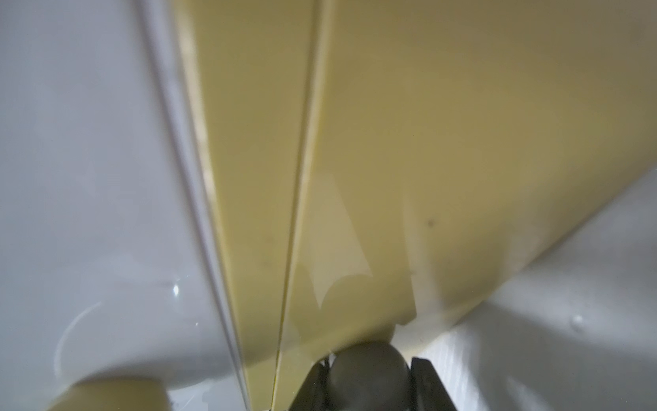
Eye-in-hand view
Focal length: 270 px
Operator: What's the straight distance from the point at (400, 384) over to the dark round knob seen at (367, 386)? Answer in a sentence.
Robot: It's about 0.4 in.
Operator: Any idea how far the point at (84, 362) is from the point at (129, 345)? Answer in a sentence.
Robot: I get 0.5 in.
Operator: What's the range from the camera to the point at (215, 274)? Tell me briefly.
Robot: Around 2.1 in.
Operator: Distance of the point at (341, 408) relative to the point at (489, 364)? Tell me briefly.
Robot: About 1.9 in, straight-line.
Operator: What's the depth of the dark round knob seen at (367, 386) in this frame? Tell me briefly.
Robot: Close to 3.0 in.
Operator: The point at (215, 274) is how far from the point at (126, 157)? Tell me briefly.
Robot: Around 1.0 in.
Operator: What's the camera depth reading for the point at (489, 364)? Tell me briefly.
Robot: Looks like 3.1 in.
